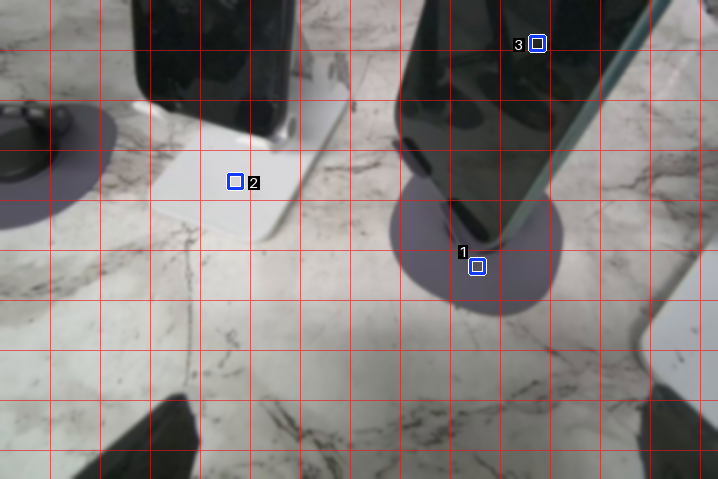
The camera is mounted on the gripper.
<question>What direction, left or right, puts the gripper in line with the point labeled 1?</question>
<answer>Right</answer>
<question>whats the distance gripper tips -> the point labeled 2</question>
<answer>14.9 centimetres</answer>
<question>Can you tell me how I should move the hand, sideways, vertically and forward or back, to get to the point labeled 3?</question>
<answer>Right by 3.7 centimetres, up by 6.6 centimetres and forward by 5.4 centimetres</answer>
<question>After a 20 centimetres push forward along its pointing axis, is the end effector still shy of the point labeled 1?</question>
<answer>Nope</answer>
